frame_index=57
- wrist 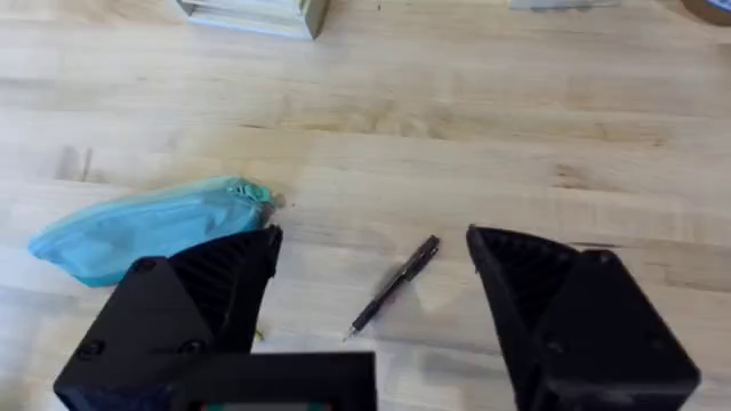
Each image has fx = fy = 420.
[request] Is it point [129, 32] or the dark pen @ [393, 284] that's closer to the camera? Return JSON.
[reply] {"estimate": "dark pen @ [393, 284]"}
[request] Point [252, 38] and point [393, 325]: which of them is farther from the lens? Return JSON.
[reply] {"estimate": "point [252, 38]"}
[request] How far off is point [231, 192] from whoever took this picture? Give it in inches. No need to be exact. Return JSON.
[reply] {"estimate_in": 17}
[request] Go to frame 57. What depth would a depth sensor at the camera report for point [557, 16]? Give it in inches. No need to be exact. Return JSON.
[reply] {"estimate_in": 20}
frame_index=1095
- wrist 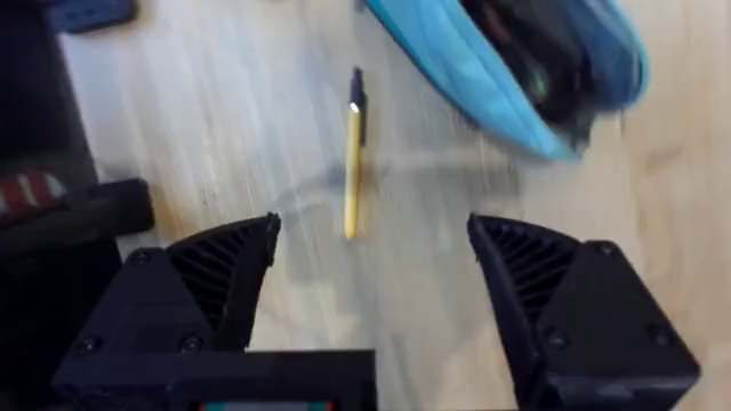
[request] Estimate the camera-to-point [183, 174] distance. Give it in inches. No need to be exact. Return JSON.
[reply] {"estimate_in": 15}
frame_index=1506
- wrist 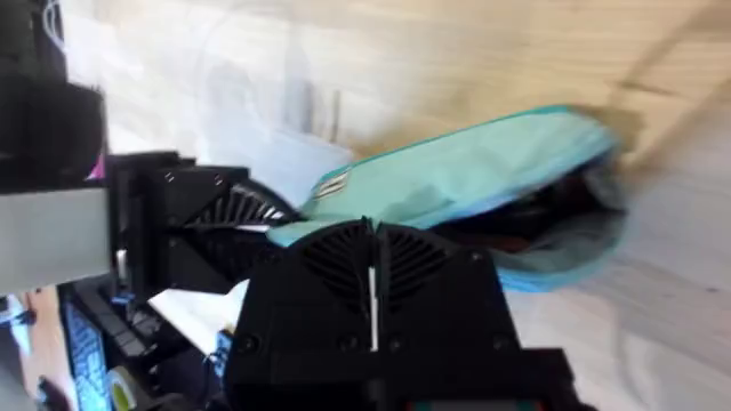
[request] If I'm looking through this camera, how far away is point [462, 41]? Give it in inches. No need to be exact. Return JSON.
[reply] {"estimate_in": 11}
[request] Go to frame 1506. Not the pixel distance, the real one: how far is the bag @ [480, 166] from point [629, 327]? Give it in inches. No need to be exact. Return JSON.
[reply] {"estimate_in": 6}
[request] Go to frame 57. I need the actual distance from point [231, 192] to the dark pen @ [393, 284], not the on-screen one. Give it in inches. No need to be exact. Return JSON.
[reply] {"estimate_in": 8}
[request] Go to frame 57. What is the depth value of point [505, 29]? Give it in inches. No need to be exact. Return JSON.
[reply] {"estimate_in": 20}
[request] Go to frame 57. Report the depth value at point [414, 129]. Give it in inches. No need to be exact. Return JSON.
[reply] {"estimate_in": 19}
